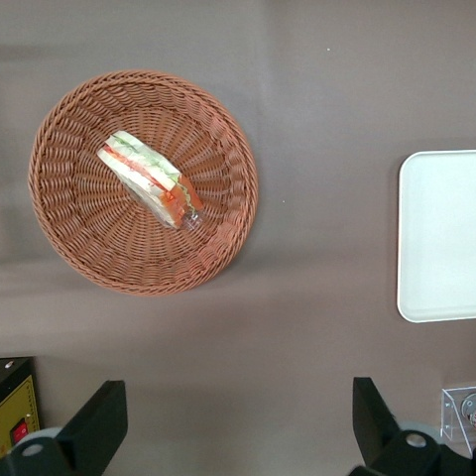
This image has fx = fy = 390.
In the left-right direction, the basket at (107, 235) is displaced from the claw by 21 centimeters to the left.
To be level with the basket, the gripper must still advance 39 centimeters.
